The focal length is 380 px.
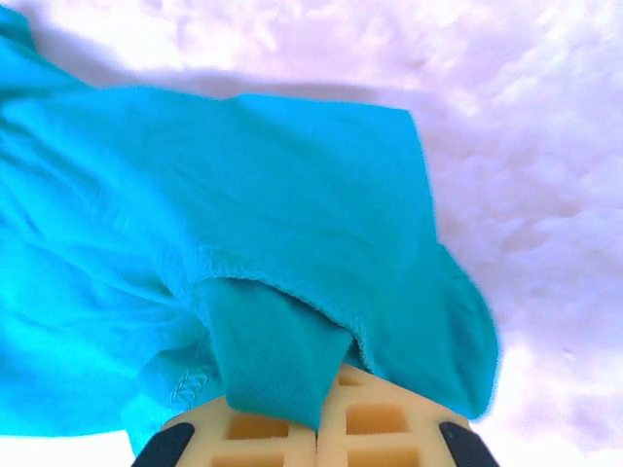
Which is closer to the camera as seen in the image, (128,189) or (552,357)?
(128,189)

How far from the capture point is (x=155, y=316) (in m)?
0.179

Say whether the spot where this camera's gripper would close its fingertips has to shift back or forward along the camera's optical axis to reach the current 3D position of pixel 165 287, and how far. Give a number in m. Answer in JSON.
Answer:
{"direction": "forward", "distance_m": 0.082}

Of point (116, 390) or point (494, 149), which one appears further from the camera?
point (494, 149)

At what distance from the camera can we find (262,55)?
0.705 ft

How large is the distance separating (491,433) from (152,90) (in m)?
0.249

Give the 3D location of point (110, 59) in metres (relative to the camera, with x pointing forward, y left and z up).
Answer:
(0.212, 0.113, 0.100)

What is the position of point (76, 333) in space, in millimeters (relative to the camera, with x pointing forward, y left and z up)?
(178, 111, -45)

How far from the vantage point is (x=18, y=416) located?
0.175 metres

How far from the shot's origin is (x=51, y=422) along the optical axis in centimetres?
17.6

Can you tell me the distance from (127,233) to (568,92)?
0.251 meters

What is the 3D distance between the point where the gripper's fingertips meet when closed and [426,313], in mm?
102

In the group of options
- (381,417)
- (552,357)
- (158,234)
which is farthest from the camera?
(552,357)

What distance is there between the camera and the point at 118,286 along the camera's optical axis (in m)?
0.176

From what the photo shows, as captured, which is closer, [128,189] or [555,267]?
[128,189]

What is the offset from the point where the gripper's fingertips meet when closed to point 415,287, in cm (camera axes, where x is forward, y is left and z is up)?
(8.8, -4.8, 1.2)

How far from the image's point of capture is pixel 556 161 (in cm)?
21.3

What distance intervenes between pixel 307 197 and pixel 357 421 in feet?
0.403

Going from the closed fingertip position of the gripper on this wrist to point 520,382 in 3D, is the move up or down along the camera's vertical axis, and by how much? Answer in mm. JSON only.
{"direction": "down", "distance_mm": 41}

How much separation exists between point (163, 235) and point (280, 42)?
0.129 m

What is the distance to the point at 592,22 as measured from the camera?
0.731 feet

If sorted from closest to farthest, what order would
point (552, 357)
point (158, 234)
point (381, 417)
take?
point (381, 417) → point (158, 234) → point (552, 357)

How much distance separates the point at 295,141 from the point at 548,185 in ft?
0.468

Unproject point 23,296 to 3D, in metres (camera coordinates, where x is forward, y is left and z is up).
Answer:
(0.179, 0.136, -0.028)

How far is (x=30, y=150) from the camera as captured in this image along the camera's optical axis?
185 mm

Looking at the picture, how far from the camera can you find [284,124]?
0.197 metres
